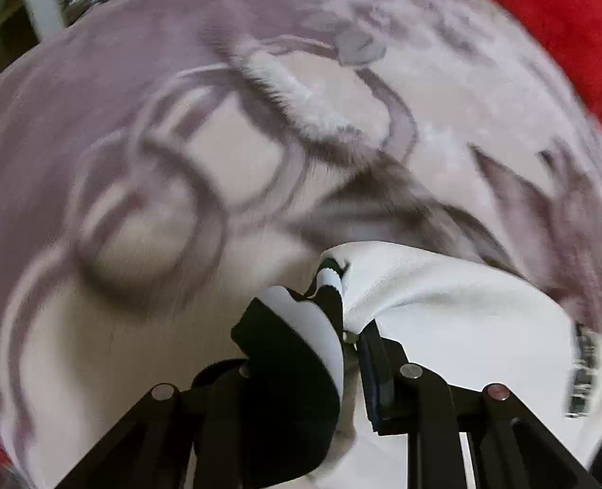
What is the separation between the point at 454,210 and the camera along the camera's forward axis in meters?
0.183

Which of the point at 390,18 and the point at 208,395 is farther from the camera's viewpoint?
the point at 390,18

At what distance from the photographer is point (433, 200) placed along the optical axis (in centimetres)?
18.2

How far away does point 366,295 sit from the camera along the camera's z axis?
127 mm

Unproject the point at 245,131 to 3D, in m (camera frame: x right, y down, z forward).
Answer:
(-0.037, -0.072, 0.174)

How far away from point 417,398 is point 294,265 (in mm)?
101

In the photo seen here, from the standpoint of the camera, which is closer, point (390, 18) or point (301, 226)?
point (301, 226)

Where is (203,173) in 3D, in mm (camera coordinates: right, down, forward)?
(-58, -42, 162)

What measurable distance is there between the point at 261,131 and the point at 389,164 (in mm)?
88

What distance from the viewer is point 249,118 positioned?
0.581ft

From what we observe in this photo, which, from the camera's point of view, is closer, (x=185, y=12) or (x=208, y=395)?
(x=208, y=395)

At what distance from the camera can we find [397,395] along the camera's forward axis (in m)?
0.072

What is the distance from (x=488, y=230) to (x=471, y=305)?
0.241ft

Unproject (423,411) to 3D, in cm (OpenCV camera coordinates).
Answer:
(3.0, 4.3, 6.0)

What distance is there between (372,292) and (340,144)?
10.3 centimetres

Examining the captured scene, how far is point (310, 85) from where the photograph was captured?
0.192 m

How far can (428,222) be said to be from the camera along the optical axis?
0.177 meters

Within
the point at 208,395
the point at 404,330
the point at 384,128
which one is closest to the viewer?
the point at 208,395

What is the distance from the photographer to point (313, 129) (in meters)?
0.182

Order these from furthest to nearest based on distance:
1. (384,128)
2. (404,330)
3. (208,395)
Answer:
(384,128) > (404,330) > (208,395)

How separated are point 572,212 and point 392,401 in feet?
1.114

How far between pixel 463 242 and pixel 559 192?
0.195 meters

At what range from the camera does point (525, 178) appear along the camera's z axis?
21.2 centimetres
